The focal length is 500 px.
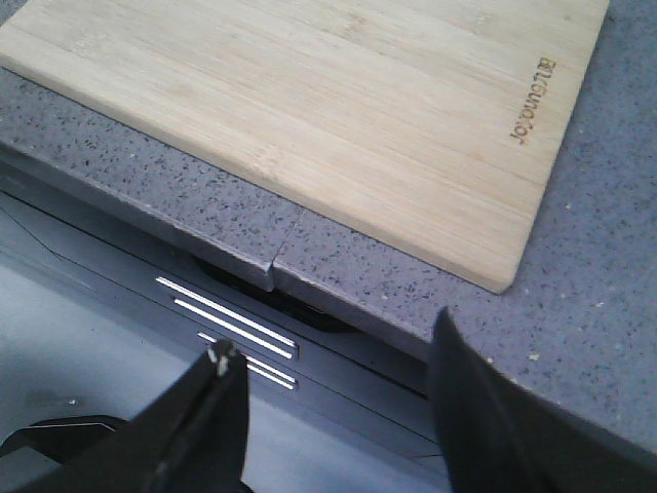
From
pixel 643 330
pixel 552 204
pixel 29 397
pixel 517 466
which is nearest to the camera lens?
pixel 517 466

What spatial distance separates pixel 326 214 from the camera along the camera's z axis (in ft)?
0.911

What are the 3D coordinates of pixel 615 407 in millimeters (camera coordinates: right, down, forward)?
(140, 83, 247)

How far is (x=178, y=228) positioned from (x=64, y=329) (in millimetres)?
1044

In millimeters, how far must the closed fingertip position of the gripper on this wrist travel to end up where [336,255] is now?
158

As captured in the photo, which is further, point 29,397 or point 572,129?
point 29,397

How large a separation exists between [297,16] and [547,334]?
0.781 feet

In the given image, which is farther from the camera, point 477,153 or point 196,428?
point 477,153

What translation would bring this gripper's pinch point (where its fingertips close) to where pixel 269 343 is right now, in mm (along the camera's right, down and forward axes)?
(-66, 91, 455)

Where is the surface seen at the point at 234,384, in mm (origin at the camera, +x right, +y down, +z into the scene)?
(-18, 31, 103)

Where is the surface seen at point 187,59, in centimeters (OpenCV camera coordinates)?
(-8.2, -10.5, 30.4)

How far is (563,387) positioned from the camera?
9.81 inches

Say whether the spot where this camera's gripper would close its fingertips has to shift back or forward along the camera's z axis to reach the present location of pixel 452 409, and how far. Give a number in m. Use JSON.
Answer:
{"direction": "back", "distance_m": 0.019}

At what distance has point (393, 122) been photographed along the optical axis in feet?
0.953

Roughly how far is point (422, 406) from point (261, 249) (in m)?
0.305

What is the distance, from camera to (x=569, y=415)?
0.813ft

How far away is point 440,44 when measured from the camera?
12.48 inches

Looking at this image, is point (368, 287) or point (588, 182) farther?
point (588, 182)

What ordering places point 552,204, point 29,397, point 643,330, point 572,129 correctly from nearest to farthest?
point 643,330, point 552,204, point 572,129, point 29,397

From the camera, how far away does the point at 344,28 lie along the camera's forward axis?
0.319 meters

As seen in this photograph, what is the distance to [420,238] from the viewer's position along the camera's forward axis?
10.35 inches

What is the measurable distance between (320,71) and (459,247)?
5.26 inches

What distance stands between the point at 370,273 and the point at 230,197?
0.089 metres

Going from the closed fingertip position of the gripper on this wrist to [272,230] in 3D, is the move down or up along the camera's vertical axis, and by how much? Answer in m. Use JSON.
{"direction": "up", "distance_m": 0.034}

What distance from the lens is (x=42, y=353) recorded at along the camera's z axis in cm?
113.7

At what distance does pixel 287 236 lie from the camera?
27.6cm

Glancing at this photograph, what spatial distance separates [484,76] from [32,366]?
1168 mm
